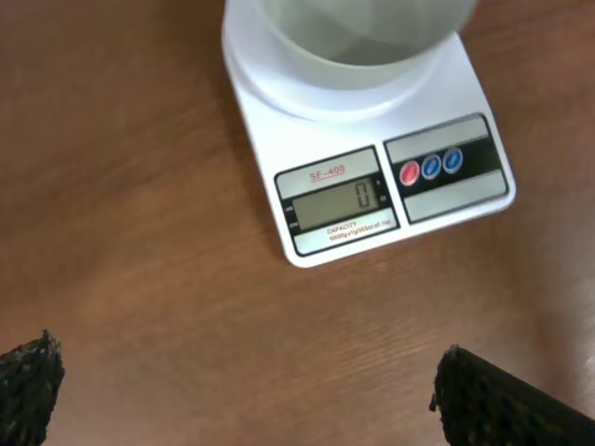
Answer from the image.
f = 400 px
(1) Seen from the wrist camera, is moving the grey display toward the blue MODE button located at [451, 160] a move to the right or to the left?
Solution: right
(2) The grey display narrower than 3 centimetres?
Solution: yes
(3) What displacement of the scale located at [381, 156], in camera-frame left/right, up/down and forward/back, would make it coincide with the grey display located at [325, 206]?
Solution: left 3.6 centimetres; down 3.2 centimetres; back 0.2 centimetres
